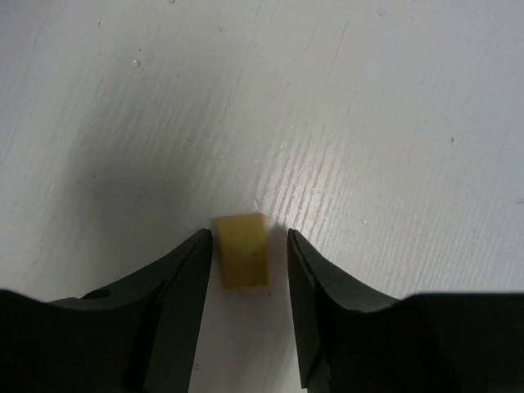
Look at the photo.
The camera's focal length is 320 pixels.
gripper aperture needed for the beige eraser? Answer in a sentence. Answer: I'd put it at 2.1cm.
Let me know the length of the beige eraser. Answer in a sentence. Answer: That's around 3.3cm.
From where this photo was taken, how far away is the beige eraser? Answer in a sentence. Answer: It's roughly 14.4cm from the lens.
